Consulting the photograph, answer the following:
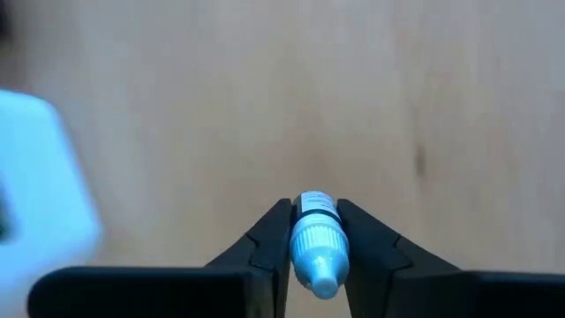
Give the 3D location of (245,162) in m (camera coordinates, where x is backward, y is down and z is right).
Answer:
(-0.172, 0.001, -0.024)

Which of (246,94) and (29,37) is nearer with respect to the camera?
(246,94)

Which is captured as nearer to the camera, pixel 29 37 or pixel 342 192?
pixel 342 192

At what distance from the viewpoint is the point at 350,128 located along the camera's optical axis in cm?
15.9

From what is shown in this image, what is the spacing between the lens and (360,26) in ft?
0.497

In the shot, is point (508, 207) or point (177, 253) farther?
point (177, 253)

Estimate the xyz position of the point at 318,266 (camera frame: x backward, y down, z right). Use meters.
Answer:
(-0.069, 0.025, 0.008)

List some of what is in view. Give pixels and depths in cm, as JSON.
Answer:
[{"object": "small white dropper bottle", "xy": [315, 208], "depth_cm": 8.9}, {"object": "cap", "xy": [300, 231], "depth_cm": 7.9}]

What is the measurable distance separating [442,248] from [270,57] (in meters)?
0.144

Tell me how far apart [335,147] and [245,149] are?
5.3 cm

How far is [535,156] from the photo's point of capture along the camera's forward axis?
0.144m

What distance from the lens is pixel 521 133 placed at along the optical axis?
0.472ft

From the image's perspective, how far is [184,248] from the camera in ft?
0.609

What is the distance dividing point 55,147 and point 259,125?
137 mm

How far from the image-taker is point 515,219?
14.9cm

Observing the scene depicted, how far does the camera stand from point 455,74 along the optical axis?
0.479 ft

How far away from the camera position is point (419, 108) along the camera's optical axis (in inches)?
5.95

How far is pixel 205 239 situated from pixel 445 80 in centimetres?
16.6
